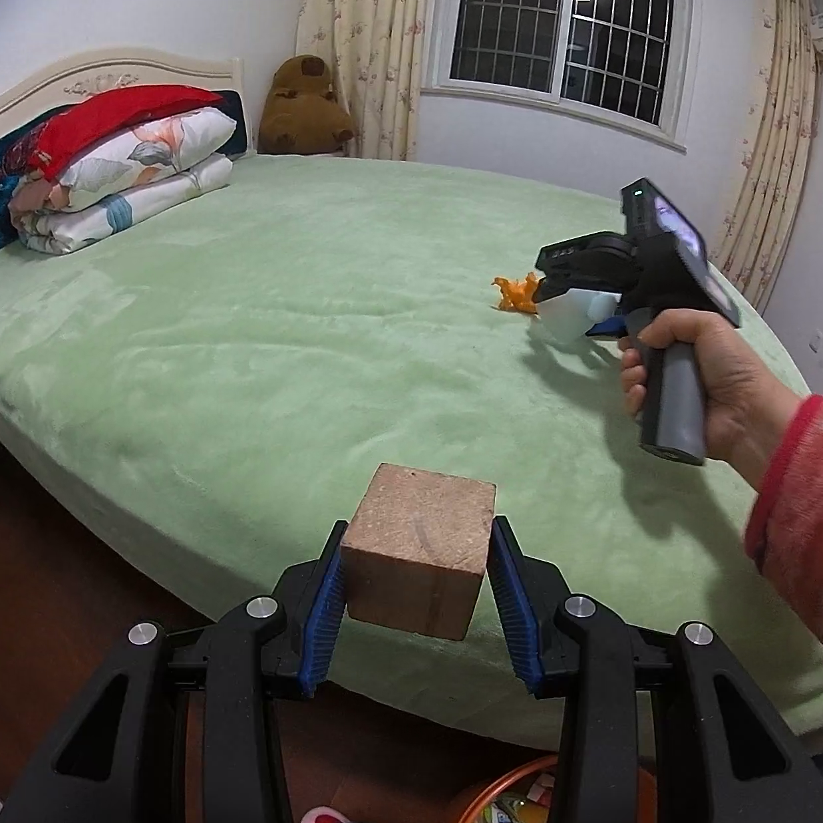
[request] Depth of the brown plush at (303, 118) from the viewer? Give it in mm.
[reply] 1680 mm
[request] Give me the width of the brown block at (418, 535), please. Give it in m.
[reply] 0.035 m
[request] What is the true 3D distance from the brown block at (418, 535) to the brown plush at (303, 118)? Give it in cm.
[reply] 242.1 cm
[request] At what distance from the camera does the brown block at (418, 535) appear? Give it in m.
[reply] 0.098 m
